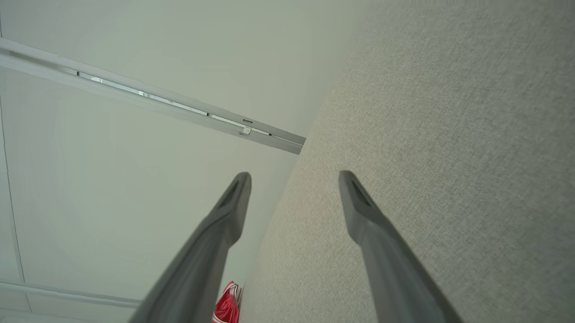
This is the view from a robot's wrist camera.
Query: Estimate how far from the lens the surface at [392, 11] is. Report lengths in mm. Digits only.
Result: 316
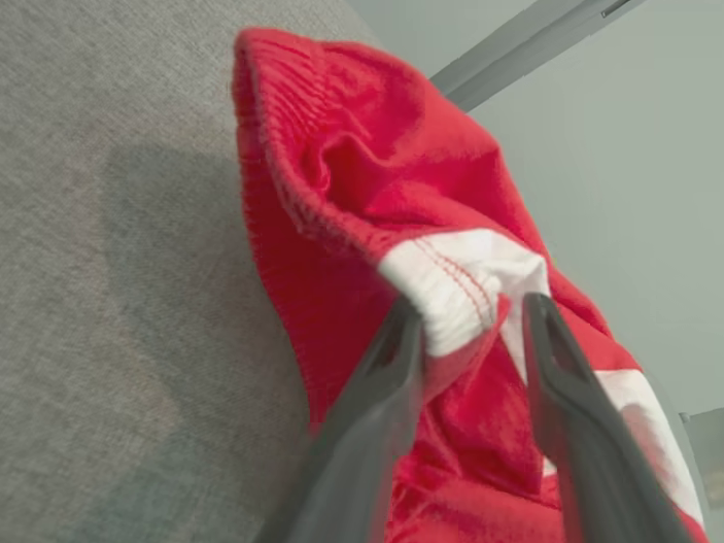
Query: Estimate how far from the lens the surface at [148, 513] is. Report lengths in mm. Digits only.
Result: 114
